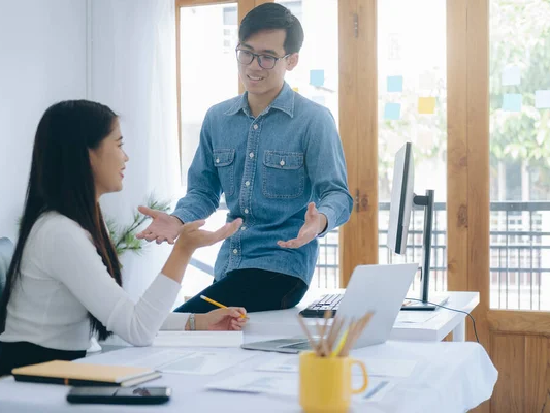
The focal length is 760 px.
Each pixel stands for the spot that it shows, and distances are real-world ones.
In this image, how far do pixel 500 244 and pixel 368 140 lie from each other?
791 mm

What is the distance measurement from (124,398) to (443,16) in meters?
3.02

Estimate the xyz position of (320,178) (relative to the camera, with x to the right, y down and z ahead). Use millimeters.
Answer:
(125, -78, 2094)

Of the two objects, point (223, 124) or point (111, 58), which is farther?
point (111, 58)

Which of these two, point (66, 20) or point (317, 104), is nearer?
point (317, 104)

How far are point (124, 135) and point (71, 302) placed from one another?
8.36 ft

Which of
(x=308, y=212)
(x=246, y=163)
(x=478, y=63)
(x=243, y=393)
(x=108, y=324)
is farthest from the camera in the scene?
(x=478, y=63)

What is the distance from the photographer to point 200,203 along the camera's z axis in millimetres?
2254

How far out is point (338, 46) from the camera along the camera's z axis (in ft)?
12.3

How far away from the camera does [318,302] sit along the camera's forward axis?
2000 mm

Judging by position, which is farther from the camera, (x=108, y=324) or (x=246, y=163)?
(x=246, y=163)

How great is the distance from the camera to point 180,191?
13.3 ft

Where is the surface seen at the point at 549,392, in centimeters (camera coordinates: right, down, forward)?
(124, 84, 345)

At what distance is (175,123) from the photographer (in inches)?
159

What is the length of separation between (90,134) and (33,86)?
87.9 inches

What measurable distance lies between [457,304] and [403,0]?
2.08 metres

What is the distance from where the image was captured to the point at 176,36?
413cm

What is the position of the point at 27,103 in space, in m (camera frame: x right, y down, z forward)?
(-1.20, -0.50, 3.66)

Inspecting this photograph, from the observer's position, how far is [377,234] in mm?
3710

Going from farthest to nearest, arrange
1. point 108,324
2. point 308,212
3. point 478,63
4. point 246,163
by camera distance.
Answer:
point 478,63, point 246,163, point 308,212, point 108,324

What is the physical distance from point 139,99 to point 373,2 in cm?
130

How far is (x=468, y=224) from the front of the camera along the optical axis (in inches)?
141

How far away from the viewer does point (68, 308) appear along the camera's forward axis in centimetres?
152
